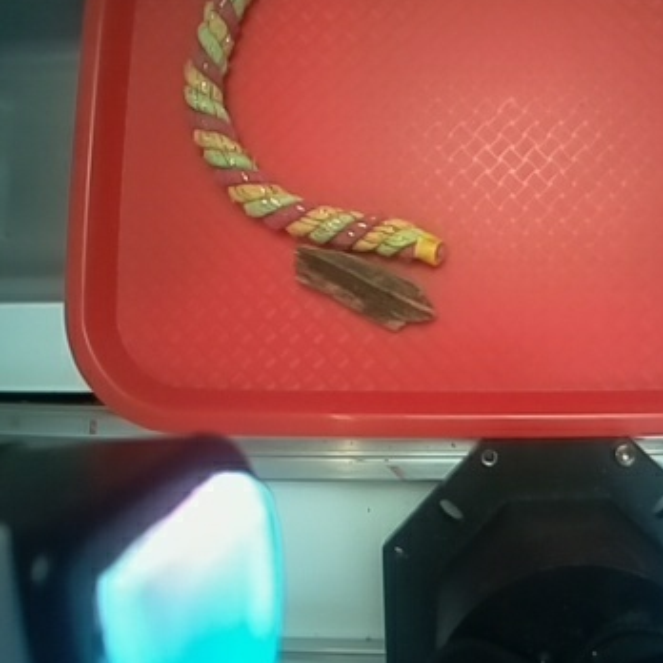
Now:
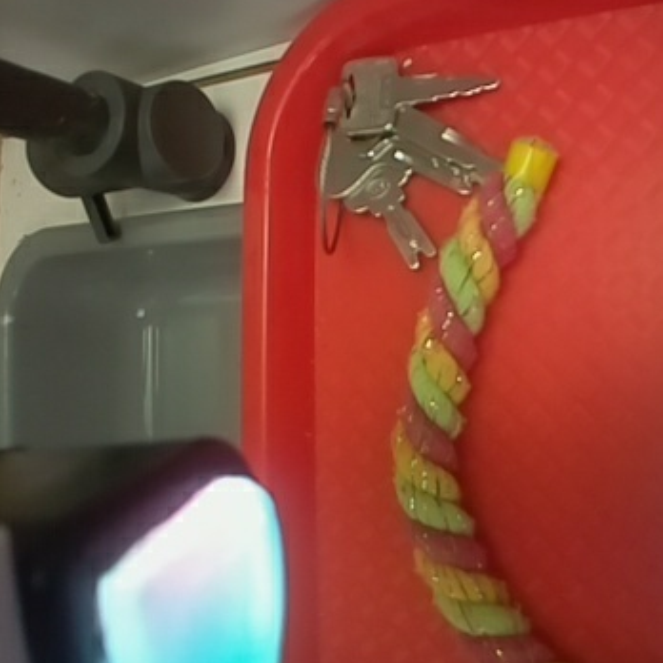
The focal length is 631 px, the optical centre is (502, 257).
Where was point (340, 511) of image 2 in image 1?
[142, 130]
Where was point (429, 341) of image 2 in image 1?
[212, 13]
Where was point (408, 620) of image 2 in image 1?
[185, 187]
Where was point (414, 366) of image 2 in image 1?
[201, 28]
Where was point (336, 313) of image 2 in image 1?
[148, 15]
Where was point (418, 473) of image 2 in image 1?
[199, 82]
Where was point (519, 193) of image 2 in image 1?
out of view
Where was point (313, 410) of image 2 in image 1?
[127, 72]
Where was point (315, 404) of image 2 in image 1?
[129, 69]
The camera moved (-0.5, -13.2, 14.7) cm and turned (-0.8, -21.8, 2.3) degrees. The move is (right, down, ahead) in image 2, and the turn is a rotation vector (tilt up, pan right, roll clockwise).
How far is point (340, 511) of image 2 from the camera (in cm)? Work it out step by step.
In image 1: (142, 130)
Lens distortion: too large to triangulate
Depth by eye ~ 18.0 cm
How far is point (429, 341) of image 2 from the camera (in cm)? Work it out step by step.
In image 1: (212, 13)
Lens distortion: too large to triangulate
Depth by eye ~ 16.0 cm
